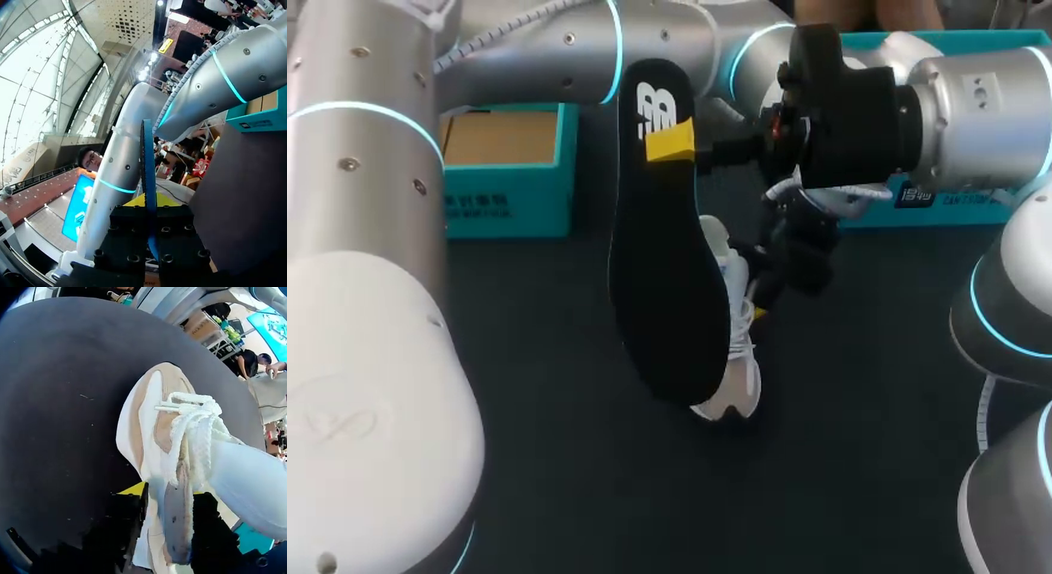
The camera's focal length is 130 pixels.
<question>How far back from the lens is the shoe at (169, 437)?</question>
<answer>Roughly 0.091 m.</answer>
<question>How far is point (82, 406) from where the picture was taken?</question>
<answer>Roughly 0.142 m.</answer>
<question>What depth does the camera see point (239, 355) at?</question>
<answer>Roughly 1.186 m.</answer>
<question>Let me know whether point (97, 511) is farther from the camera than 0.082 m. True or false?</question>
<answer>True.</answer>
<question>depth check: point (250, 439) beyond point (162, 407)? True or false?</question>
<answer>True.</answer>
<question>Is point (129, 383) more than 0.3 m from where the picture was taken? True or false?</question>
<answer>False.</answer>
